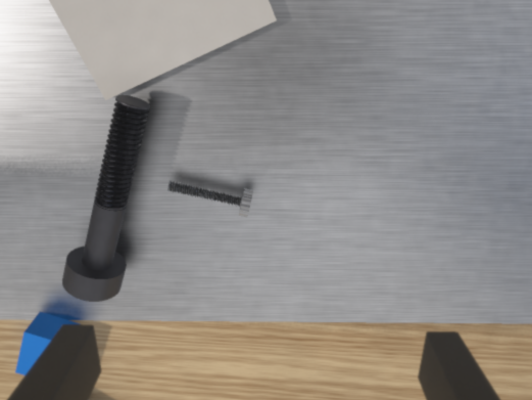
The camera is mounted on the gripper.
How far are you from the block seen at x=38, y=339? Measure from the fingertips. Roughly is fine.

20 centimetres

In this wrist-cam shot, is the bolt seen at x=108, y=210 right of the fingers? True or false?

false

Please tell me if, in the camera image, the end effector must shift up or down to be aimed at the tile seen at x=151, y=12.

up

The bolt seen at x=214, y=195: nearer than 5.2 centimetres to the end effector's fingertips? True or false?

false

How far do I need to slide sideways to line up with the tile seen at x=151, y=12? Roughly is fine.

5 centimetres to the left

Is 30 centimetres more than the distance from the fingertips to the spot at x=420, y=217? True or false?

true

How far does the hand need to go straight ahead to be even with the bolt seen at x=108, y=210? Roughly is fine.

11 centimetres

